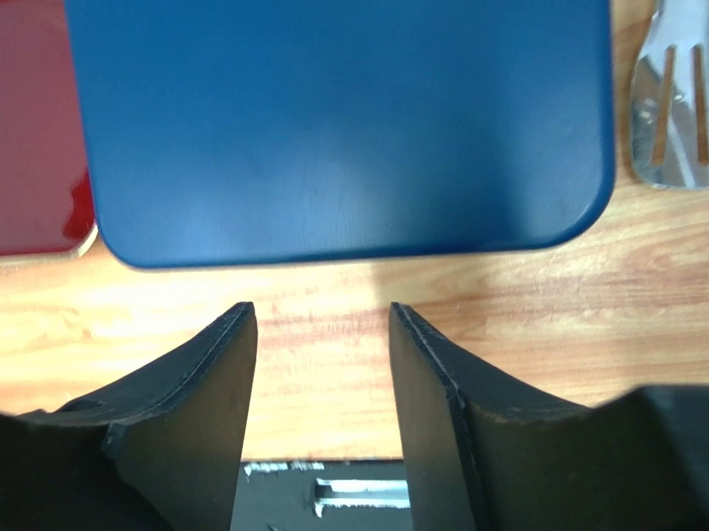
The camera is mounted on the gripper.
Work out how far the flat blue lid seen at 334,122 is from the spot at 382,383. 12.2 cm
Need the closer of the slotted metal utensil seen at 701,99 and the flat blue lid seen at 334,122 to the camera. the flat blue lid
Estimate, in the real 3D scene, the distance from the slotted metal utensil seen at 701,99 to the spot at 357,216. 13.6 cm
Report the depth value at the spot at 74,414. 6.6 cm
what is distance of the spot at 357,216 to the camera 15.4 cm
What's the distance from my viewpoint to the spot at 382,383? 21.9 cm
